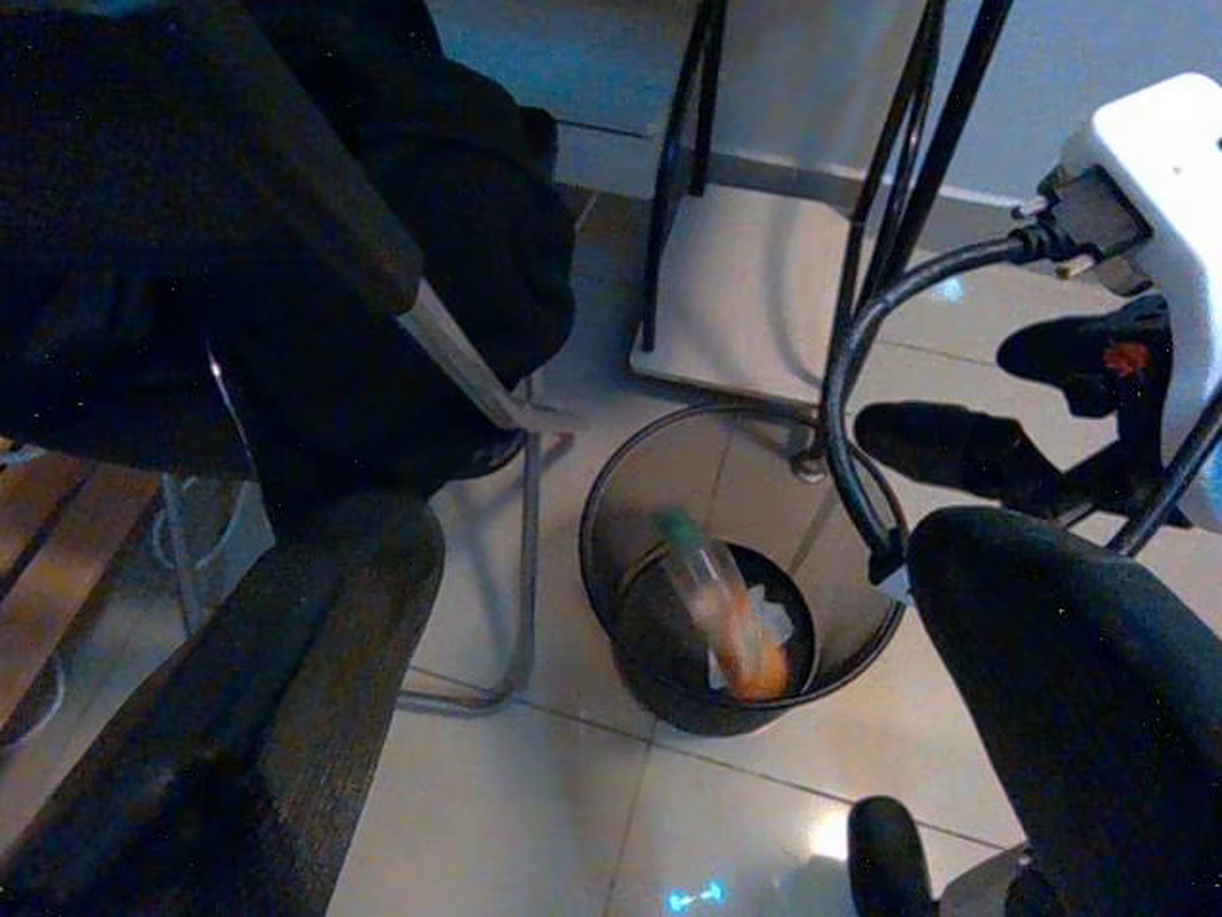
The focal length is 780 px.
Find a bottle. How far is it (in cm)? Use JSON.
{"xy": [701, 568], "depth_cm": 74.6}
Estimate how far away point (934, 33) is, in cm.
65.2
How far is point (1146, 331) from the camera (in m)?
0.197
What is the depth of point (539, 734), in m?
0.746
